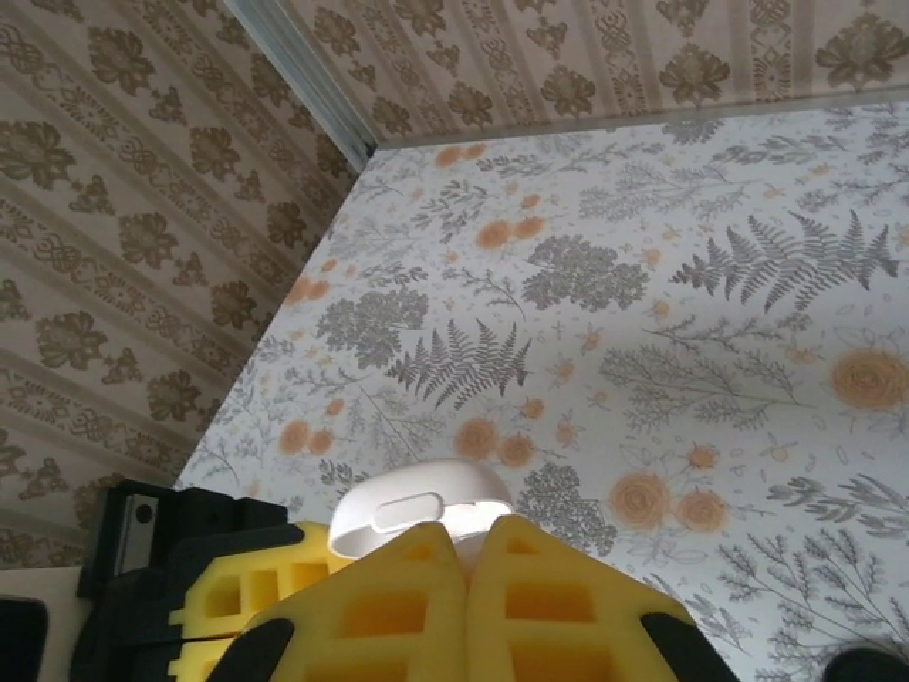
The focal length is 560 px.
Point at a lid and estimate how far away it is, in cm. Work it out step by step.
Location: (459, 493)
Opposite edges: (332, 520), (507, 490)
Size in pixels = √((507 - 332)² + (520 - 490)²) = 178 px
Actual size ≈ 4.2 cm
Distance = focal length · actual size / size in pixels = 560 · 4.2 / 178 = 13.2 cm
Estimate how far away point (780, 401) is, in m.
0.39
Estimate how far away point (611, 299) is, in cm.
49.7
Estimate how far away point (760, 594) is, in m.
0.33
